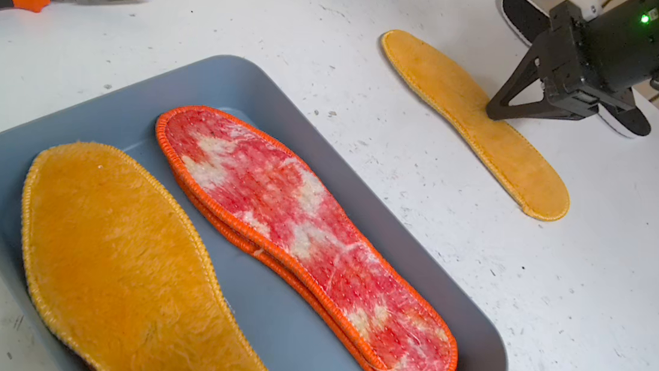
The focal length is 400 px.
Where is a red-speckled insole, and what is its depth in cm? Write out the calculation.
Position in the image: (242, 175)
Endpoints: (285, 279), (346, 216)
Size in pixels = √((346 - 285)² + (279 - 216)²) = 88 px
True size ≈ 5.5 cm
Depth = focal length · true size / size in pixels = 400 · 5.5 / 88 = 25.0 cm
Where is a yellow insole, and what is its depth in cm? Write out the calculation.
Position in the image: (433, 75)
Endpoints: (393, 30), (563, 216)
Size in pixels = √((563 - 393)² + (216 - 30)²) = 252 px
True size ≈ 23.9 cm
Depth = focal length · true size / size in pixels = 400 · 23.9 / 252 = 37.9 cm
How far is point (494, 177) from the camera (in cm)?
36.4
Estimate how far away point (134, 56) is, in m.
0.314
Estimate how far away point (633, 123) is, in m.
0.461
